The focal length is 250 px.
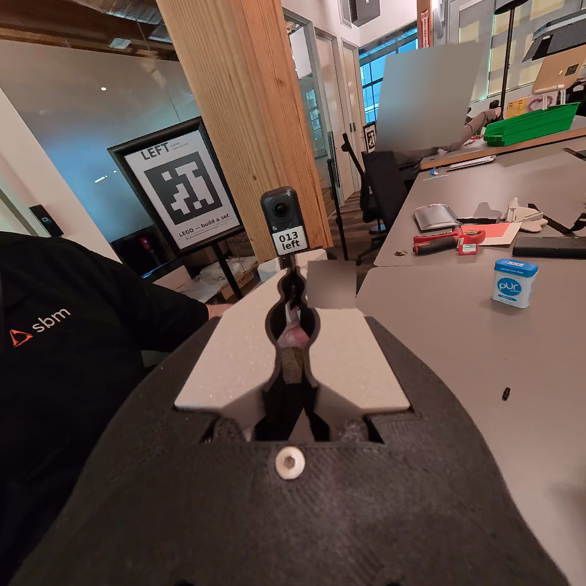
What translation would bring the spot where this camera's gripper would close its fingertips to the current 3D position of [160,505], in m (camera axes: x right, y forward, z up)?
(-0.024, -0.109, -0.052)

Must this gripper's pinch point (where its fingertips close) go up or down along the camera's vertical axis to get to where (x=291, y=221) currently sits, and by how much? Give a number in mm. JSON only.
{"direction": "up", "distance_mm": 74}

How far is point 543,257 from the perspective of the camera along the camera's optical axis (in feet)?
1.649

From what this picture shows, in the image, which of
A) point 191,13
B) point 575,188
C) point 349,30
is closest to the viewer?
point 191,13

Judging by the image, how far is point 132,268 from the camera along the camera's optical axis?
232.6 cm

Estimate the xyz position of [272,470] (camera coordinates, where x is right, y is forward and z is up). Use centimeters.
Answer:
(-0.4, 4.8, -3.5)

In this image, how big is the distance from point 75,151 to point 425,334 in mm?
1869

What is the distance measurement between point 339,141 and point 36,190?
4.330 meters

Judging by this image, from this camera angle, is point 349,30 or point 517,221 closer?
point 517,221

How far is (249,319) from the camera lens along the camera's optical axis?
92mm

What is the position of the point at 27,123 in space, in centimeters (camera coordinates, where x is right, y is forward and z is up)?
(-126.9, 117.7, 81.0)

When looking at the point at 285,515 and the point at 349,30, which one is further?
the point at 349,30

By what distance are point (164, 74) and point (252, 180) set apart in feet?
6.195

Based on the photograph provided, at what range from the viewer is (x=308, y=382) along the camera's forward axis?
72 mm

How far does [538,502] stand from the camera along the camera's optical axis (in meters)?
0.220

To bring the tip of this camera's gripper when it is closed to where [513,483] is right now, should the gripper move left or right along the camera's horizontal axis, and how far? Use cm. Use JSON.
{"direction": "right", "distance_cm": 21.0}

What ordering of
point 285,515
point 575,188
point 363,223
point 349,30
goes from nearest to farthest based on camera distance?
point 285,515, point 575,188, point 363,223, point 349,30

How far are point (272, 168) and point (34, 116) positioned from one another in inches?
59.03

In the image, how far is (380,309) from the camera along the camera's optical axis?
505mm

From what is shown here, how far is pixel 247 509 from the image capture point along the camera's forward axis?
4.3cm

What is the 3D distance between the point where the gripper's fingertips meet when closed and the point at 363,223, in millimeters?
3447

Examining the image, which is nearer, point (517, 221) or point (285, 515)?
point (285, 515)

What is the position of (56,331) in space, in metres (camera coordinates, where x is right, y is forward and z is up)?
(-0.262, 0.273, -0.043)

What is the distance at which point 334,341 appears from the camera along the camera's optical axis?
8.4 cm

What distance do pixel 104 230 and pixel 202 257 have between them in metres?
1.563

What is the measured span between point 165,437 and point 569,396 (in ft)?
1.382

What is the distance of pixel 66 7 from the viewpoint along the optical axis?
257.2 cm
